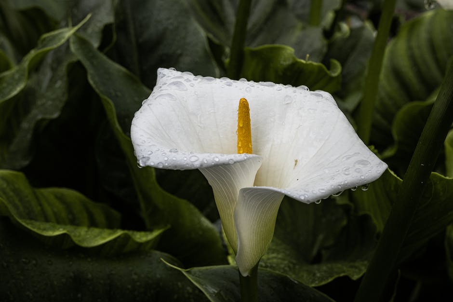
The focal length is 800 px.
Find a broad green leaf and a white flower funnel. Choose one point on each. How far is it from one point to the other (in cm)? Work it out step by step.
Broad green leaf: pixel (151, 196), depth ≈ 46.7 cm
White flower funnel: pixel (275, 162), depth ≈ 35.3 cm
Gap in the image plane ≈ 6.8 cm
Depth gap = 46.7 − 35.3 = 11.4 cm
Straight-line distance = √(gap in the image plane² + depth gap²) = √(6.8² + 11.4²) = 13.3 cm
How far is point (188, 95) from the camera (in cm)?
35.1
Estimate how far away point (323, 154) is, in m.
0.325
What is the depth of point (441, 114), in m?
0.322
